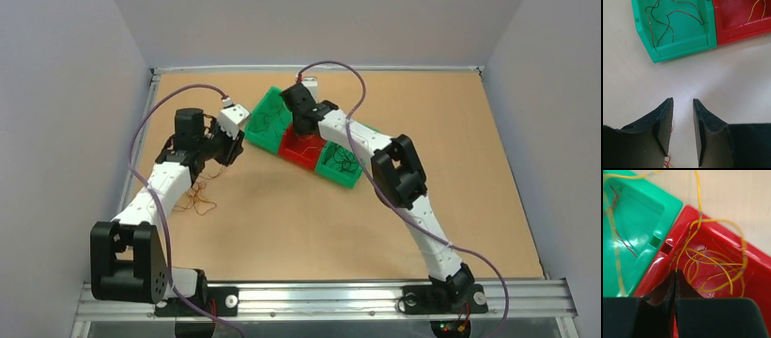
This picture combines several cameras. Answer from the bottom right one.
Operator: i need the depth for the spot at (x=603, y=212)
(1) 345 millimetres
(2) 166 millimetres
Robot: (2)
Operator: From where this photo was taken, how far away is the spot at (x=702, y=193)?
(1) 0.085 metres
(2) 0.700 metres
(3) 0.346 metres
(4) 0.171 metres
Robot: (4)
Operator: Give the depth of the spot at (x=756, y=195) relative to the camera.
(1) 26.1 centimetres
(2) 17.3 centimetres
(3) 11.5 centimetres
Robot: (2)
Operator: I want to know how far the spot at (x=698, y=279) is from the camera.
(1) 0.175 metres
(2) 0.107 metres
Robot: (1)
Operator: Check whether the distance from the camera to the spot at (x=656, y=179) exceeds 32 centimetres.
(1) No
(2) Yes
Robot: (1)
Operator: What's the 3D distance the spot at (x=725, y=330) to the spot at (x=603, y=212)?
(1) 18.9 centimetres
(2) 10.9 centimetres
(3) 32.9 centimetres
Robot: (1)
